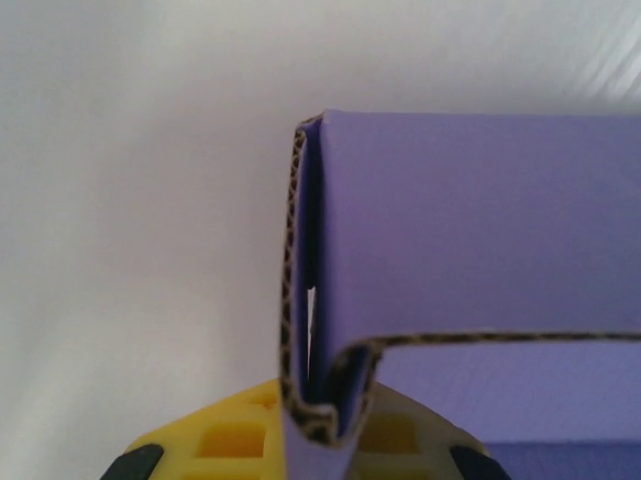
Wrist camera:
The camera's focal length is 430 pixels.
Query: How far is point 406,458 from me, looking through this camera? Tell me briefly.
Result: About 6.1 cm.
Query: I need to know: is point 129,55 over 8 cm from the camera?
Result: yes
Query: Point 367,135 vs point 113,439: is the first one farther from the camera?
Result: no
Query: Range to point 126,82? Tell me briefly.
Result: Estimated at 10.4 cm.
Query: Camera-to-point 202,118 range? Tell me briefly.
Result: About 10.7 cm from the camera.
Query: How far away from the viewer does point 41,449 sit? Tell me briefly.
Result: That's 14.9 cm.
